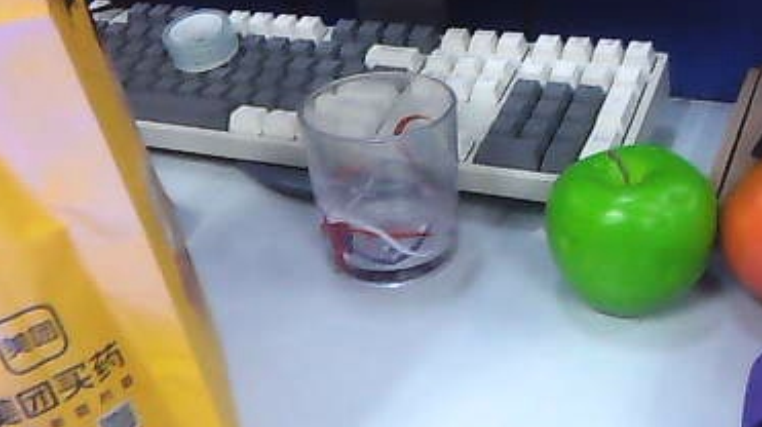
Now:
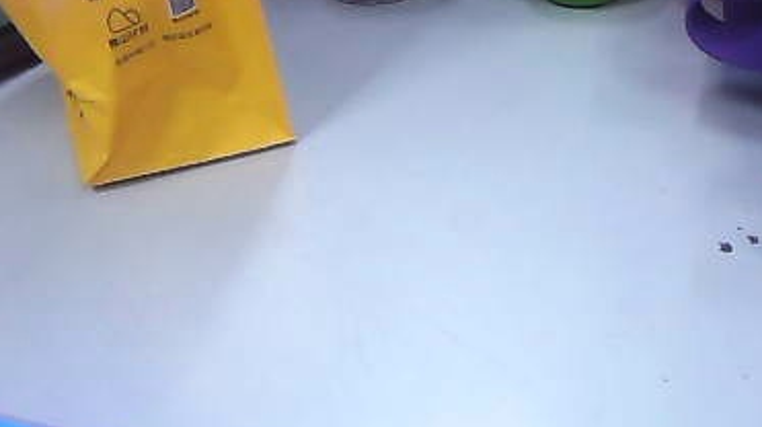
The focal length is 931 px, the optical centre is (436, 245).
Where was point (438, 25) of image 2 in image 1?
[452, 332]
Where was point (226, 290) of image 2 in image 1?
out of view
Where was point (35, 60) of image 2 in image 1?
out of view
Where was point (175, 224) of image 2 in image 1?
out of view
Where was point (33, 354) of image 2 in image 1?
out of view
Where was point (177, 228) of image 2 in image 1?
out of view
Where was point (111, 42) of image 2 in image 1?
out of view
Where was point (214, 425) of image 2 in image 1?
out of view
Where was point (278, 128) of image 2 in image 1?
out of view
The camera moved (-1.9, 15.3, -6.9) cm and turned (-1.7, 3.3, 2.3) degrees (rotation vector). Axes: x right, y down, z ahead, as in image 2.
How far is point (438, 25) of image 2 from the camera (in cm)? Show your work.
Match in image 1: (452, 332)
Lens distortion: small
With the camera's turn undone = (452, 332) rotated by (1.7, -3.3, -2.3) degrees = (401, 305)
Shift in y = 305 - 25 = 280 px
Pixels from centre = 305 - 245 = 60 px
Depth = (focal length * move down - pixels from centre * move ahead) / shift = (931 * 15.3 - 60 * (-6.9)) / 280 = (14244.3 - (-414)) / 280 = 14658.3 / 280 = 52.4 cm
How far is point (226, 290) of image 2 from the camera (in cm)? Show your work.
Match in image 1: out of view, so can't triangulate
Depth by eye ≈ 34.5 cm
